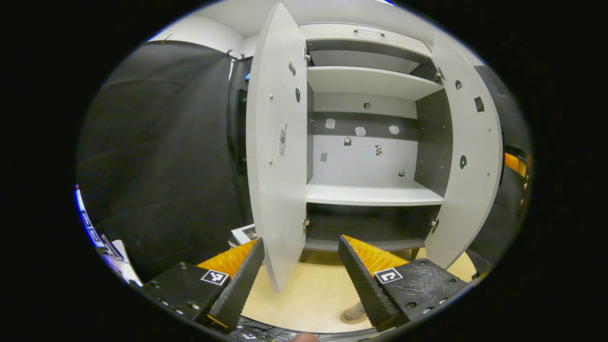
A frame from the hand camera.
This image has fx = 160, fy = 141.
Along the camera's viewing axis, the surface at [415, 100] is 46.8 centimetres out.
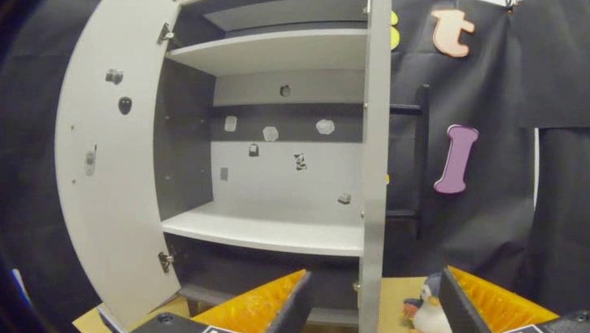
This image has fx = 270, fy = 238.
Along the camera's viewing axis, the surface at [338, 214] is 74.2 centimetres out.
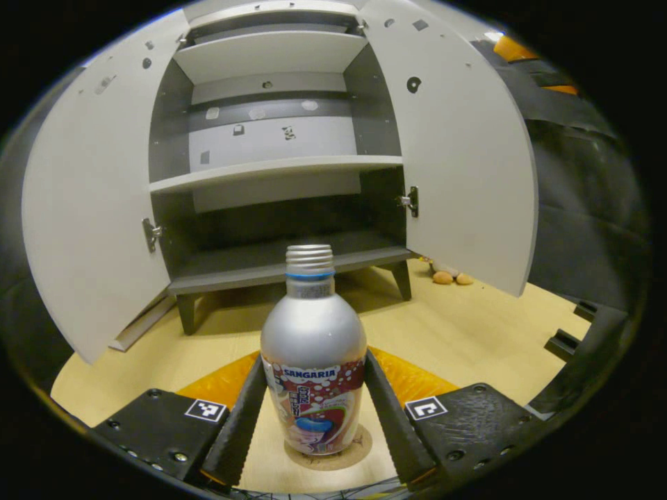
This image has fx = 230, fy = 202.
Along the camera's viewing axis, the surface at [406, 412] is 6.2 centimetres out.
